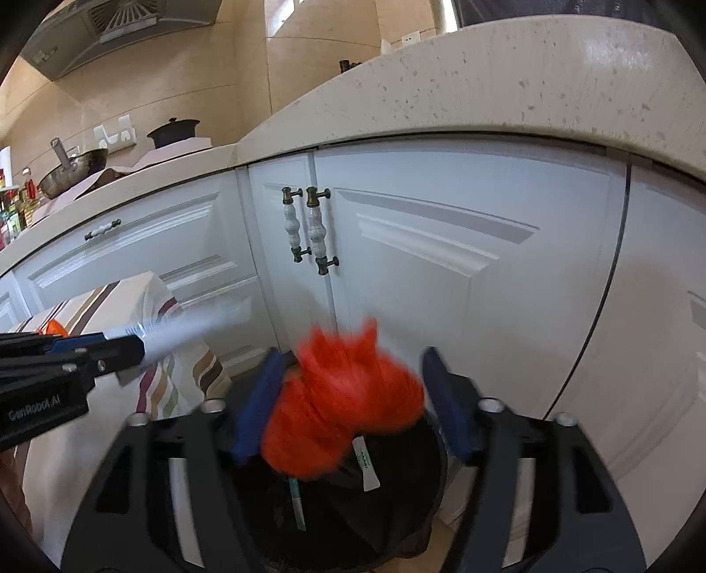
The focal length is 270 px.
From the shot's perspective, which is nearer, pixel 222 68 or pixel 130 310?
pixel 130 310

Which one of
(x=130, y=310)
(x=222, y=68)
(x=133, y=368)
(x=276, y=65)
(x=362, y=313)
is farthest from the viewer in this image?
(x=222, y=68)

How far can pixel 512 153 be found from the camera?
0.407ft

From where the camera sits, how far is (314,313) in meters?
0.52

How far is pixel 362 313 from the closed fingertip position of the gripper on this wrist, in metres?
0.23

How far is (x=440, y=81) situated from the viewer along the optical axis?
114 mm

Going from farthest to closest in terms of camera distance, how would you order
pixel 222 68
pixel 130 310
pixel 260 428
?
pixel 222 68 → pixel 130 310 → pixel 260 428

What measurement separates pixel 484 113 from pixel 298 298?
528mm

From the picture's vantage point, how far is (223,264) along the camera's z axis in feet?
2.28

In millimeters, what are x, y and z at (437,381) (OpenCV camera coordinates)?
(34, 39, 100)

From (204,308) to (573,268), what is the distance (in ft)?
2.65

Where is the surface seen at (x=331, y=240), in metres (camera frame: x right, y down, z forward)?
(-0.029, -0.059, 0.357)

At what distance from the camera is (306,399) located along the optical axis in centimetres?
12.2

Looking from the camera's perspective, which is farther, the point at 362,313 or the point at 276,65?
the point at 276,65

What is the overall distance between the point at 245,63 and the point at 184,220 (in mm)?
708

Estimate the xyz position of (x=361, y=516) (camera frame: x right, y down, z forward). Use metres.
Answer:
(0.010, 0.279, 0.238)

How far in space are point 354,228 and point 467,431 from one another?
25.9 cm

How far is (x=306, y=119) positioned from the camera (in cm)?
24.9

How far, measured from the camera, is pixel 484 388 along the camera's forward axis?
20.9 centimetres

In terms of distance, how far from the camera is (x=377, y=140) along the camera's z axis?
0.21m

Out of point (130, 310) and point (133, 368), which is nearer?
point (133, 368)

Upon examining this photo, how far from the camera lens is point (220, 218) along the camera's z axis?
2.109 ft

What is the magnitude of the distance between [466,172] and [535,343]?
0.414 ft

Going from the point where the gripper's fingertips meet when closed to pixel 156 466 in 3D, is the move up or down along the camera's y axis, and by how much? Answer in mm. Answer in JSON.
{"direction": "down", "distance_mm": 21}

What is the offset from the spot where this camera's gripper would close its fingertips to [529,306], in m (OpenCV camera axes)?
(0.115, -0.022, 0.024)

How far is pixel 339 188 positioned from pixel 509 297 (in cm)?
21.9

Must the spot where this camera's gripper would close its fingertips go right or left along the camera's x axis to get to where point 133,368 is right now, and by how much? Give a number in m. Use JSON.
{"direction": "left", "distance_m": 0.127}
